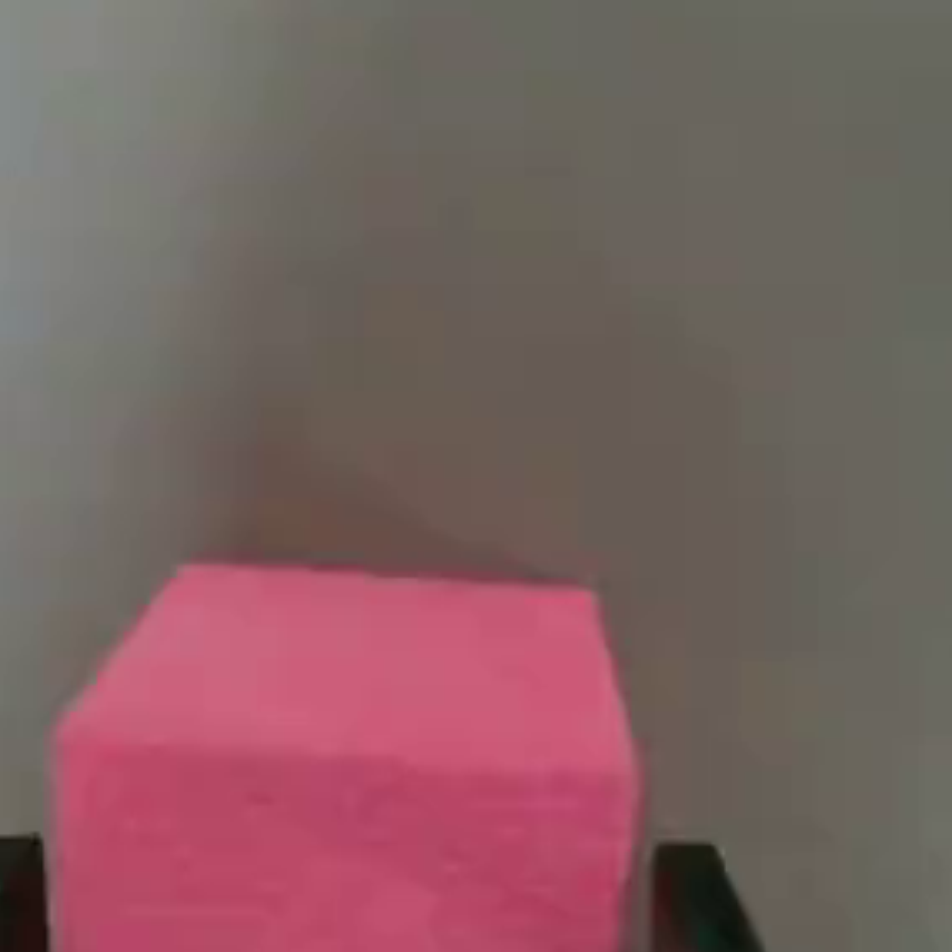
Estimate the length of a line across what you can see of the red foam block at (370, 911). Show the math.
Physical span ≈ 5.4 cm
Edges: (56, 896), (620, 924)
Span in the image = sqrt((620 - 56)^2 + (924 - 896)^2) = 565 px
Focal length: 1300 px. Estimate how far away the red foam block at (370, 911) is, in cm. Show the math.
Depth = focal length * physical span / span in the image = 1300 * 5.4 / 565 = 12.4 cm
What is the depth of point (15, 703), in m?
0.190
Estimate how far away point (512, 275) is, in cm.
17.4
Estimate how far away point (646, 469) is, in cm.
17.8
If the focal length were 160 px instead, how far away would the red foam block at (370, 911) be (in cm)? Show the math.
Depth = focal length * physical span / span in the image = 160 * 5.4 / 565 = 1.5 cm
